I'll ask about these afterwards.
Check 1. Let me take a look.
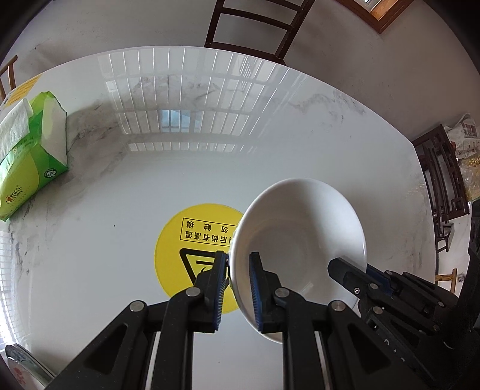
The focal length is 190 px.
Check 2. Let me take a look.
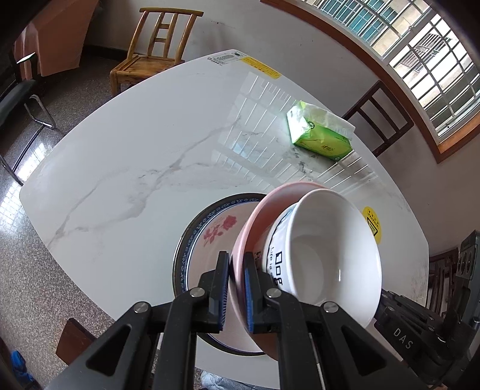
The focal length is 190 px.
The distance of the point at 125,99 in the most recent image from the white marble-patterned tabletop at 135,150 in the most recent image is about thirteen centimetres.
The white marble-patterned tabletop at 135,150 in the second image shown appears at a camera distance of twenty-two centimetres.
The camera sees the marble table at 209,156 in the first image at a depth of seventeen centimetres.
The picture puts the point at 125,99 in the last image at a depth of twenty-five centimetres.
